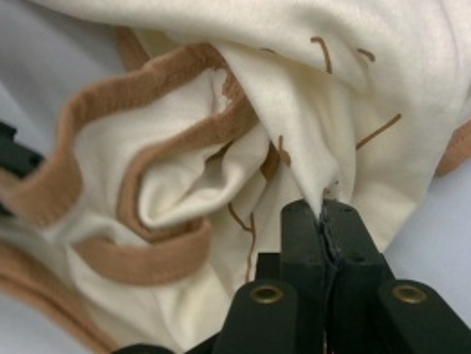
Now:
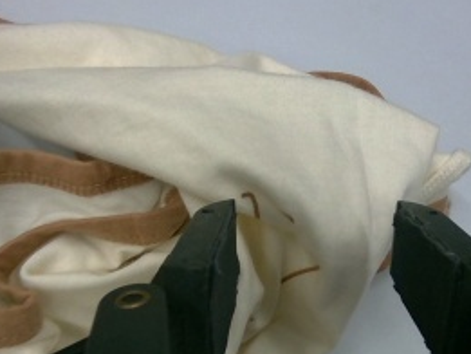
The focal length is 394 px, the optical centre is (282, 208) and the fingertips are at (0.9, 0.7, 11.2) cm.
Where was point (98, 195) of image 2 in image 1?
[156, 101]
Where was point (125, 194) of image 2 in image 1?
[180, 94]
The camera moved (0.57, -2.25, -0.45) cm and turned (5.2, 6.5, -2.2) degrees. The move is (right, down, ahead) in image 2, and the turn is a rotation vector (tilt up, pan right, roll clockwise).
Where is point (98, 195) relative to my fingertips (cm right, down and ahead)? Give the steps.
Same point in image 1: (156, 101)
Lens distortion: small
With the camera's turn undone = (156, 101) rotated by (-5.2, -6.5, 2.2) degrees = (112, 129)
Shift in y = 129 − 195 = -66 px
Pixels from centre = 129 − 208 = -79 px
Depth = (focal length × move down − pixels from centre × move ahead) / shift = (394 × (-2.25) − (-79) × (-0.45)) / (-66) = (-886.5 − 35.55) / (-66) = -922.05 / (-66) = 14.0 cm
Right of the camera = (x − centre x) × depth / focal length = (98 − 282) × 14.0 / 394 = -6.5 cm
Down from the camera = (y − centre y) × depth / focal length = (195 − 208) × 14.0 / 394 = -0.5 cm
From the fingertips = (right, down, depth) − fingertips = (-6.5, -0.5, 14.0) − (0.9, 0.7, 11.2) = (-7.4, -1.2, 2.8) cm
Is that point where the fingertips would close? no
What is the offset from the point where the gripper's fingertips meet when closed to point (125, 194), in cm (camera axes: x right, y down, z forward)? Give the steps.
Same point in image 1: (180, 94)
Lens distortion: small
With the camera's turn undone = (180, 94) rotated by (-5.2, -6.5, 2.2) degrees = (137, 124)
Shift in y = 124 − 194 = -70 px
Pixels from centre = 124 − 208 = -84 px
Depth = (focal length × move down − pixels from centre × move ahead) / shift = (394 × (-2.25) − (-84) × (-0.45)) / (-70) = (-886.5 − 37.8) / (-70) = -924.3 / (-70) = 13.2 cm
Right of the camera = (x − centre x) × depth / focal length = (125 − 282) × 13.2 / 394 = -5.3 cm
Down from the camera = (y − centre y) × depth / focal length = (194 − 208) × 13.2 / 394 = -0.5 cm
From the fingertips = (right, down, depth) − fingertips = (-5.3, -0.5, 13.2) − (0.9, 0.7, 11.2) = (-6.2, -1.2, 2.0) cm
Is that point where the fingertips would close? no
